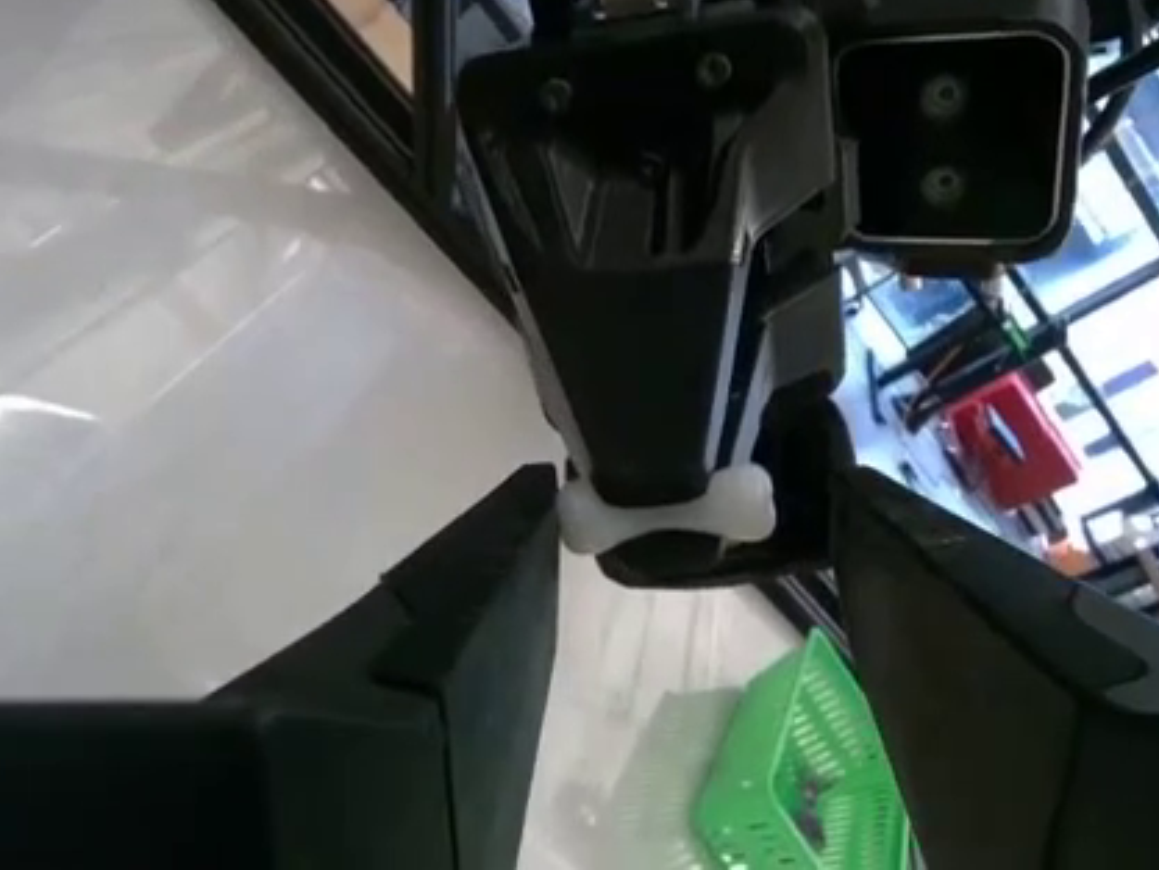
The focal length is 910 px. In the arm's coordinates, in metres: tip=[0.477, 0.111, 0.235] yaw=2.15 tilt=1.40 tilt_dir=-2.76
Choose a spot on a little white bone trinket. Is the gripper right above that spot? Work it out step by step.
Little white bone trinket: pixel (673, 518)
Going straight down, the gripper lands at: (721, 516)
Offset right in the picture: about -0.006 m
Offset up in the picture: about -0.003 m
Picture right, in the arm's axes = (cos(yaw), sin(yaw)) = (cos(2.15), sin(2.15)) = (-0.547, 0.837)
Picture up, in the arm's axes = (-sin(yaw), cos(yaw)) = (-0.837, -0.547)
Move = offset right * picture right + offset up * picture up = -0.006 * (-0.547, 0.837) + (-0.003) * (-0.837, -0.547) = (0.006, -0.003) m
New position = tip + move = (0.477, 0.111) + (0.006, -0.003) = (0.483, 0.108) m
Distance to move = sqrt(0.006^2 + (-0.003)^2) = 0.007 m
Lined up (within 0.02 m)? 0.007 < 0.02, so yes
